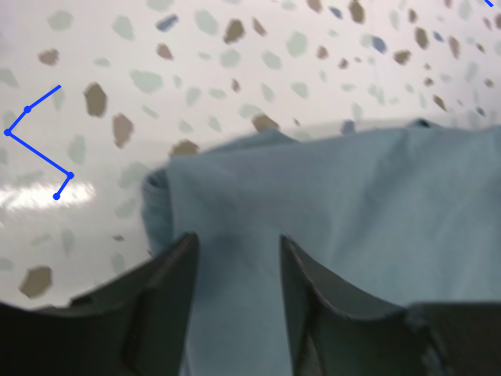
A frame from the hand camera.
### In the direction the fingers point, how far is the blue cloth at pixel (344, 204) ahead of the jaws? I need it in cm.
about 5.2 centimetres

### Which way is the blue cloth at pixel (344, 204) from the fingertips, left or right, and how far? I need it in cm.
7.0 centimetres to the right

